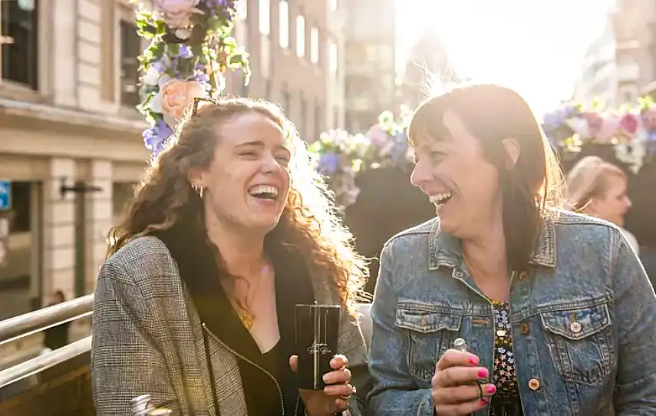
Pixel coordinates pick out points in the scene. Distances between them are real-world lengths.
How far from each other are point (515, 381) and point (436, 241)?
1.43ft

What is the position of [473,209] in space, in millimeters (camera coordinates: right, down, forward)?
(390, 3, 2113)

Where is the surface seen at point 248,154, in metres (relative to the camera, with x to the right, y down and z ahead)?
(-0.24, -0.16, 2.40)

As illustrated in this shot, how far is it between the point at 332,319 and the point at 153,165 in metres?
1.07

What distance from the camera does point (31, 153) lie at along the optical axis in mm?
12984

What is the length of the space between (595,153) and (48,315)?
17.9ft

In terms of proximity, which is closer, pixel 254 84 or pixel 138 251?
pixel 138 251

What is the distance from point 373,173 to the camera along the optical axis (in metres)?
7.35

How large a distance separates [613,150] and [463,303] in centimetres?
528

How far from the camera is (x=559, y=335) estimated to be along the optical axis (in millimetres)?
2062

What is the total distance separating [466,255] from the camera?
2205 mm

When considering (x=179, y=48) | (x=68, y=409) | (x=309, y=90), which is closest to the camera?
(x=68, y=409)

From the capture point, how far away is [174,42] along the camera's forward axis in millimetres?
4289

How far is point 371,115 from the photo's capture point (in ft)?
179

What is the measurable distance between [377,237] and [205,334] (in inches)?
195

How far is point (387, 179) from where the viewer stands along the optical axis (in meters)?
7.29

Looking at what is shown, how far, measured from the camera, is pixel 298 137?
2.76 meters

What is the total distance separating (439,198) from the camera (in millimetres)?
2123

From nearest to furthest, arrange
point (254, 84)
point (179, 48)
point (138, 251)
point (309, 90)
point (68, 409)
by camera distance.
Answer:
1. point (138, 251)
2. point (68, 409)
3. point (179, 48)
4. point (254, 84)
5. point (309, 90)

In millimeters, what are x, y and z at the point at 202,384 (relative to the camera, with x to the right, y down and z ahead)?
(-349, 490, 2178)

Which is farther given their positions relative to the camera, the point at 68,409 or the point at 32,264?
the point at 32,264

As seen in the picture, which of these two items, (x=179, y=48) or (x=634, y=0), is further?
(x=634, y=0)

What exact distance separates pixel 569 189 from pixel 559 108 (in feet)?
6.73
